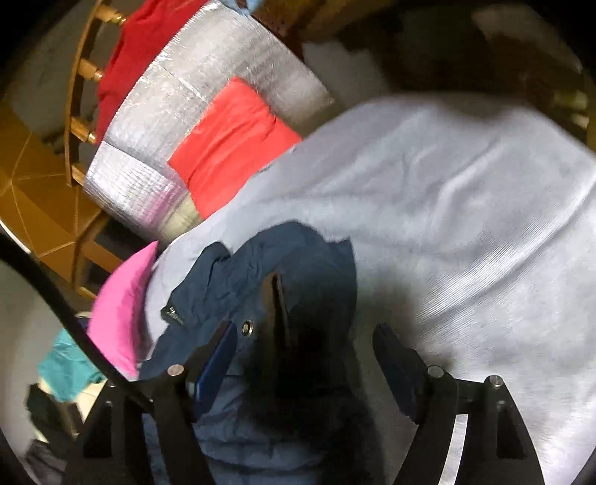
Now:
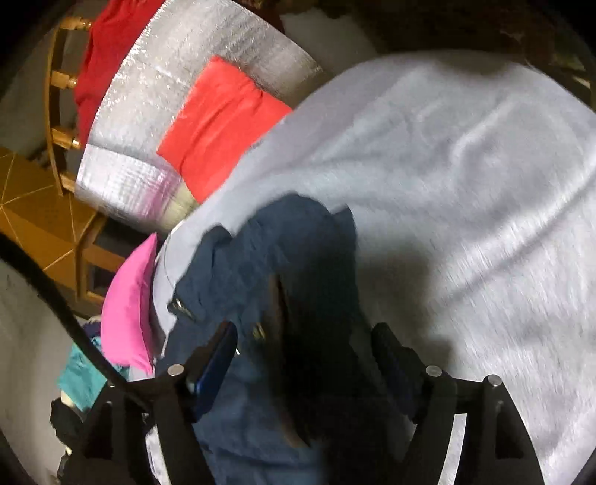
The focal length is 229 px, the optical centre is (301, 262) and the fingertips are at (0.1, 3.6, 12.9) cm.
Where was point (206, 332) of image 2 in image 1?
[198, 338]
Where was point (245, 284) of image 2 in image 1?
[240, 297]
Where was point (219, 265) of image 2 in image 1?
[216, 279]
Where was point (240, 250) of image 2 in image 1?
[238, 267]
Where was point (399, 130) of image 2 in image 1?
[396, 169]
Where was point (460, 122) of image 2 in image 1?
[451, 165]
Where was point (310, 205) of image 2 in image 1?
[309, 233]
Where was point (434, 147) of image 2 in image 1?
[425, 187]
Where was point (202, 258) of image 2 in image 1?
[200, 271]
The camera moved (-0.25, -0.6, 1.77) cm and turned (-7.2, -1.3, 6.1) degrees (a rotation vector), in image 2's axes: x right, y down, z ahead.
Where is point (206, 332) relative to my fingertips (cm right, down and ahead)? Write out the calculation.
Match in image 1: (198, 338)
Lens distortion: too large to triangulate
Depth: about 27.0 cm
Right of the camera: about -12.4 cm
Down from the camera: about 9.1 cm
Offset = (right, down, depth) - fingertips = (-12.4, 9.1, 27.0) - (0.1, 3.6, 12.9) = (-12.5, 5.5, 14.1) cm
Is that point where the fingertips would close? no
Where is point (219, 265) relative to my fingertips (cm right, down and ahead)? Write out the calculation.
Match in image 1: (216, 279)
Lens distortion: small
Without the rotation = (216, 279) rotated by (7.2, 1.3, -6.1) degrees = (223, 259)
Parallax in y = 259 - 265 = -6 px, too small to triangulate
Depth: about 29.3 cm
Right of the camera: about -11.0 cm
Down from the camera: about 0.4 cm
Offset = (right, down, depth) - fingertips = (-11.0, 0.4, 29.3) - (0.1, 3.6, 12.9) = (-11.1, -3.2, 16.4) cm
Is that point where the fingertips would close? no
